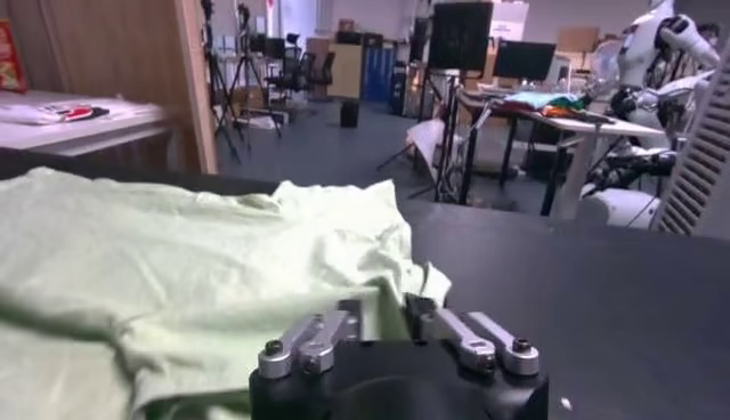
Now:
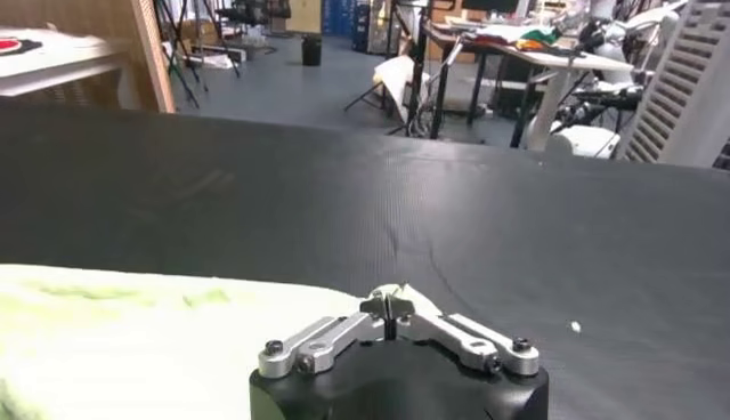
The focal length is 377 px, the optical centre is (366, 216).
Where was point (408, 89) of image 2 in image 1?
[438, 151]
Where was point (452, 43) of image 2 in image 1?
[480, 109]
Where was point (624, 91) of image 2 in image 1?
[656, 157]
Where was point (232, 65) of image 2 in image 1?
[274, 126]
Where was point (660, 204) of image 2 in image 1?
[679, 277]
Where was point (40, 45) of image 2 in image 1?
[107, 111]
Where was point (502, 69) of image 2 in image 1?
[534, 132]
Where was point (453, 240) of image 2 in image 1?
[451, 305]
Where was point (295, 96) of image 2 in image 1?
[331, 155]
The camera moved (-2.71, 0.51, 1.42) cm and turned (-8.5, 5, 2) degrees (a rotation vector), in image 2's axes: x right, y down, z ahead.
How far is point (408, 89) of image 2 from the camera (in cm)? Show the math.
Match in image 1: (438, 151)
Lens distortion: small
Without the rotation = (438, 151) rotated by (8.5, -5, -2) degrees = (403, 91)
Shift in x = 403 - 408 = -5 px, too small to triangulate
Depth by eye ≈ 313.6 cm
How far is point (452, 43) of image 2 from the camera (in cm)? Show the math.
Match in image 1: (480, 109)
Lens distortion: small
Without the rotation = (480, 109) rotated by (8.5, -5, -2) degrees = (445, 45)
Shift in x = 445 - 452 = -7 px, too small to triangulate
Depth by eye ≈ 189.6 cm
